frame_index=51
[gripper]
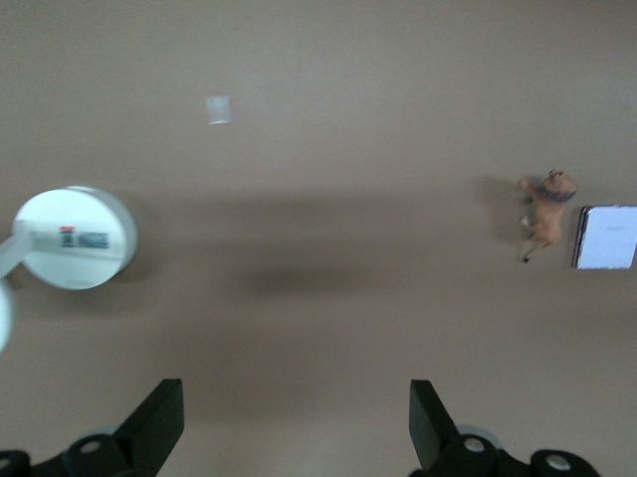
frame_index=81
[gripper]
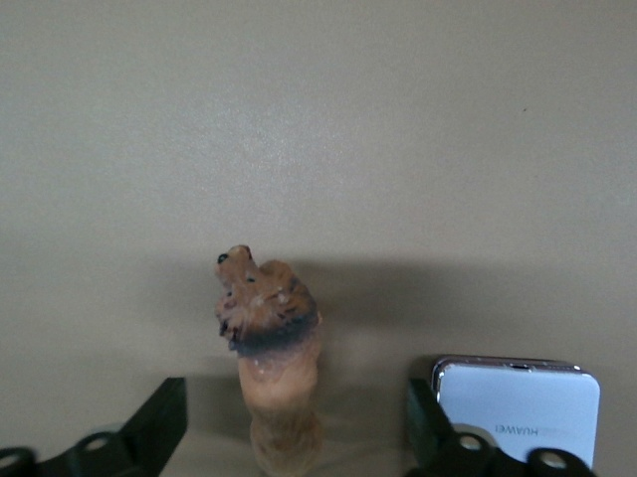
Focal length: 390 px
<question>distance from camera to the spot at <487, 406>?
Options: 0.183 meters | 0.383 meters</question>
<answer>0.183 meters</answer>
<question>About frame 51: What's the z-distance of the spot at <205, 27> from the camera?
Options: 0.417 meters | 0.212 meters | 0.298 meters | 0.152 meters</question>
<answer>0.417 meters</answer>
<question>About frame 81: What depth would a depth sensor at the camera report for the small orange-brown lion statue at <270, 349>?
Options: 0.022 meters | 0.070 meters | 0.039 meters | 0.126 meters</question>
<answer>0.126 meters</answer>
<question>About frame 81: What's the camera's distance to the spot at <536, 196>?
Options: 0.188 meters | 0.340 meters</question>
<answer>0.188 meters</answer>
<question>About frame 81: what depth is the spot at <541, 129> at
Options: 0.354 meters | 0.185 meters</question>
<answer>0.185 meters</answer>
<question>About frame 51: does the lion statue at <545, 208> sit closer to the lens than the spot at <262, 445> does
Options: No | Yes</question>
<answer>Yes</answer>
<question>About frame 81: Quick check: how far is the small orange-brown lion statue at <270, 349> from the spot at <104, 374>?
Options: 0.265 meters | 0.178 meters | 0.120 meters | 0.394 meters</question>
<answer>0.120 meters</answer>
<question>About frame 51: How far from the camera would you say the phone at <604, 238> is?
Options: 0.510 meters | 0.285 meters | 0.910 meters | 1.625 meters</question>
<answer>0.510 meters</answer>
